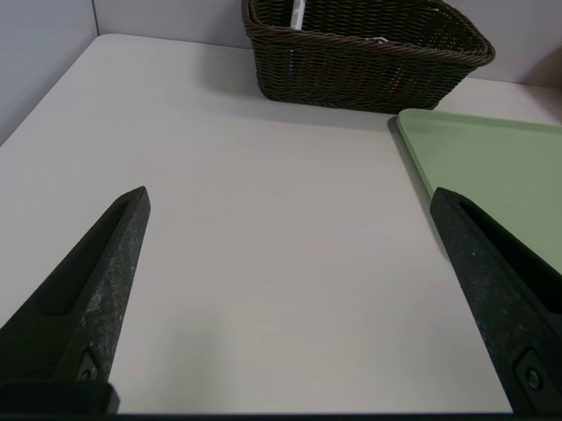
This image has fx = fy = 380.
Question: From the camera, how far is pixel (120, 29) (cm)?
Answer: Somewhere near 57.1cm.

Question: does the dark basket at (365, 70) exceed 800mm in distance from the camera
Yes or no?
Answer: No.

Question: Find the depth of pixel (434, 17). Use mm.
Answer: Approximately 552mm.

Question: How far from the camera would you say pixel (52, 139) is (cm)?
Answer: 36.9cm, roughly.

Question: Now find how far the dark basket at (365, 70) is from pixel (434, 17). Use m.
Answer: That's roughly 0.199m.

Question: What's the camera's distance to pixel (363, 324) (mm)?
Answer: Depth: 277mm.

